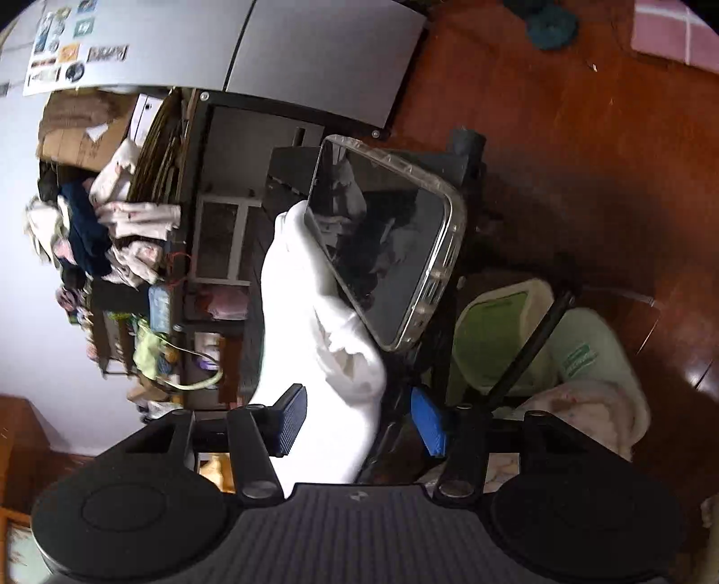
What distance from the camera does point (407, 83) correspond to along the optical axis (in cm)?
102.3

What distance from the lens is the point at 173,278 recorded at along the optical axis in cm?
110.4

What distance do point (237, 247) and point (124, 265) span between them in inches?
22.94

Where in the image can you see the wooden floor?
(584,134)

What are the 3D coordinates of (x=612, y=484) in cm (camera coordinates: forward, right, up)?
(4.7, 5.1, -3.5)

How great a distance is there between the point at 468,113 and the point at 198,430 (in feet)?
3.213

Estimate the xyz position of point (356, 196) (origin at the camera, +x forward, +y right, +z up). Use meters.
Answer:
(0.178, -0.002, 0.065)

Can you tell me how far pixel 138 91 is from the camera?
0.771 m

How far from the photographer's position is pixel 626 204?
0.451m

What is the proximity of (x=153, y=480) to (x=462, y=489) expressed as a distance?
6.1 cm

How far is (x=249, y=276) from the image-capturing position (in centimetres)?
159.3

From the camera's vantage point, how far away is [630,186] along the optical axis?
43.8 centimetres

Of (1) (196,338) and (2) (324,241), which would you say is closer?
(2) (324,241)

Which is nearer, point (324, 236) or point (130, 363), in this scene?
point (324, 236)

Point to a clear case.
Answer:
(452, 227)

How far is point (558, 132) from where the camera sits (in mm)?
554

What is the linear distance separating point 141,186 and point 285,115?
54.4cm

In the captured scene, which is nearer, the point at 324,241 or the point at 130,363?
the point at 324,241

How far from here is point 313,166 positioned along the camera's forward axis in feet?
1.068
